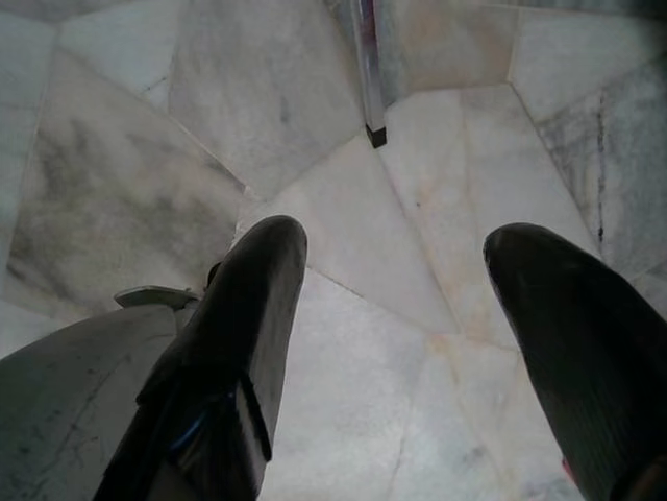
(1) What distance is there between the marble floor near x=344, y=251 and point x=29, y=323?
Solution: about 47.0 cm
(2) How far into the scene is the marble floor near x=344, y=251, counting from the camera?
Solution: about 63.6 cm
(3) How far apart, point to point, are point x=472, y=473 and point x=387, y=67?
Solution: about 65.3 cm
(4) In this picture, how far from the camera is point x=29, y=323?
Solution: about 60.8 cm
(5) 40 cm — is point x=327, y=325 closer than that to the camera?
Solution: no
